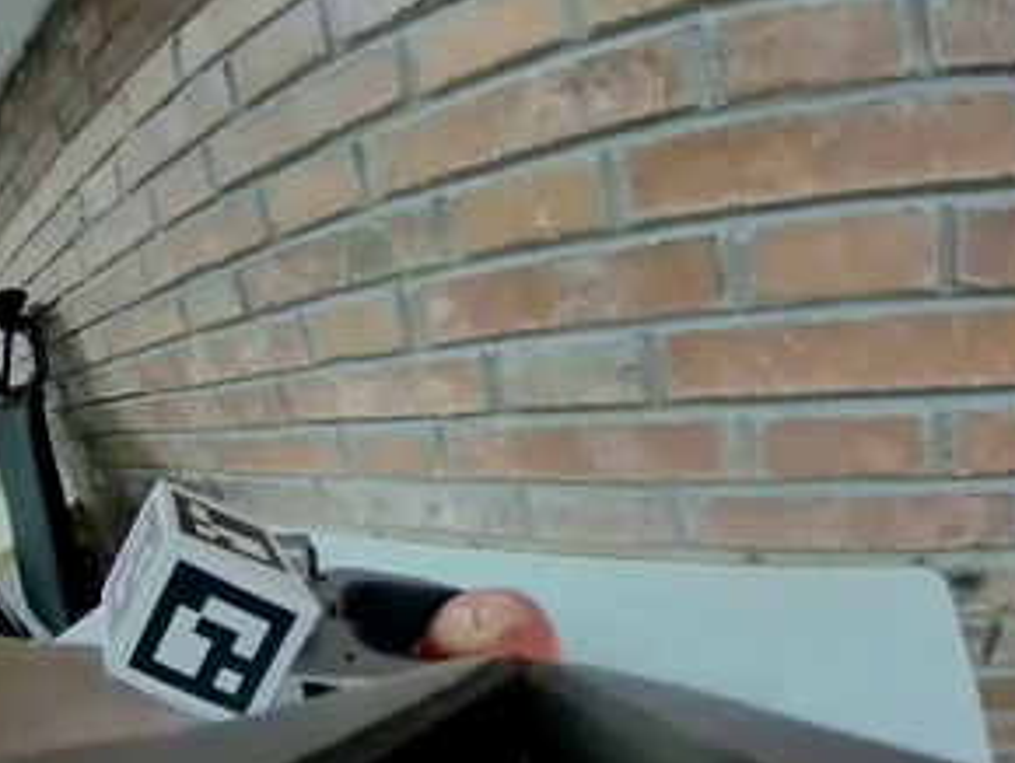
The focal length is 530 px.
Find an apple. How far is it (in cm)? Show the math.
Position in the image: (481, 624)
Edges: (428, 624), (551, 624)
Size in pixels = 551 − 428 = 123 px
True size ≈ 6.9 cm
Depth = focal length × true size ÷ size in pixels = 530 × 6.9 ÷ 123 = 29.7 cm
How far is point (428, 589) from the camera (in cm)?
31.4
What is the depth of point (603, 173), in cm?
30.0
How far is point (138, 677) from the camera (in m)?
0.162
